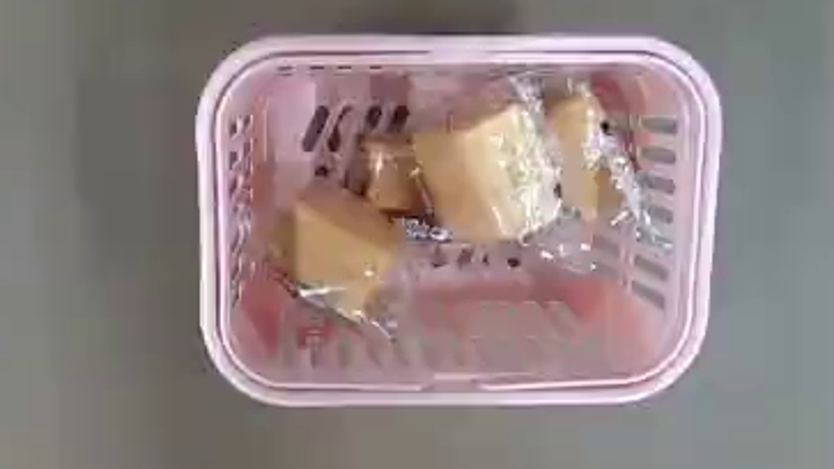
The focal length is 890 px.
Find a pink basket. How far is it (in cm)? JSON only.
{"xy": [504, 332], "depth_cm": 57.7}
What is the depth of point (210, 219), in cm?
47.8
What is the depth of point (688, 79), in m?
0.456
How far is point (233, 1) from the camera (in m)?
0.604
